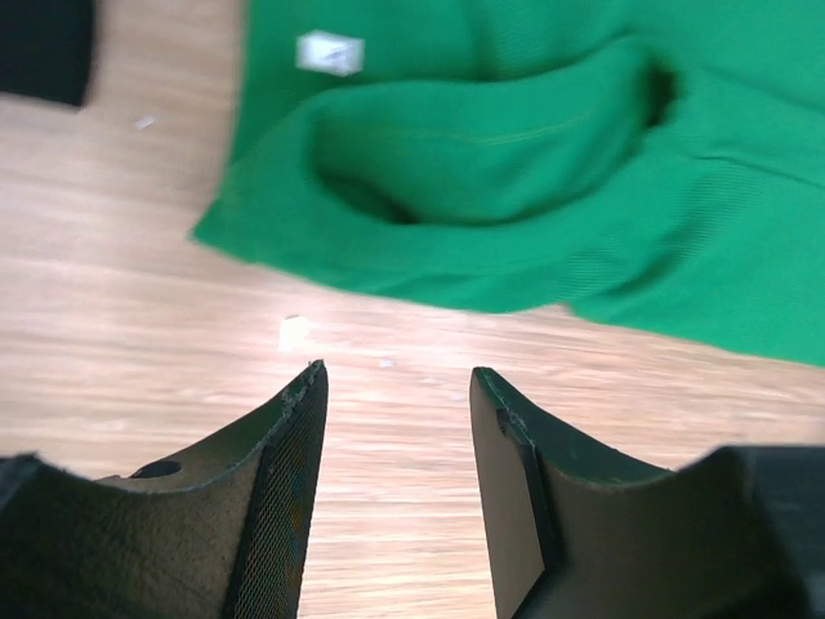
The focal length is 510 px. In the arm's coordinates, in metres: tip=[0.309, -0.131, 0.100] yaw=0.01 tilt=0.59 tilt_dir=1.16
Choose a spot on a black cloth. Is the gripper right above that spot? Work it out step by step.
Black cloth: pixel (47, 35)
Spot straight below the gripper: (355, 292)
Gap right in the picture ≈ -0.096 m
Gap up in the picture ≈ 0.096 m
Picture right, in the arm's axes = (cos(yaw), sin(yaw)) = (cos(0.01), sin(0.01)) = (1.000, 0.010)
Picture up, in the arm's axes = (-sin(yaw), cos(yaw)) = (-0.010, 1.000)
Move = gap right × picture right + gap up × picture up = -0.096 × (1.000, 0.010) + 0.096 × (-0.010, 1.000) = (-0.097, 0.095) m
Target = tip + move = (0.309, -0.131) + (-0.097, 0.095) = (0.212, -0.036) m
Length of the move = √((-0.097)² + 0.095²) = 0.136 m
Lined up (within 0.02 m)? 0.136 ≥ 0.02, so no
